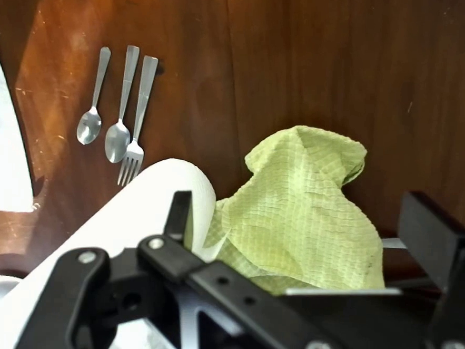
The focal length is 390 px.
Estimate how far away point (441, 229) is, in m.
0.13
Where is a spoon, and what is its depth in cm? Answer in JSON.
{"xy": [118, 132], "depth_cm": 53.5}
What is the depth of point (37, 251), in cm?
64.3
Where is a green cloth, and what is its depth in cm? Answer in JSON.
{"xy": [300, 237], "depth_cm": 51.0}
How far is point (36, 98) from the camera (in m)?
0.54
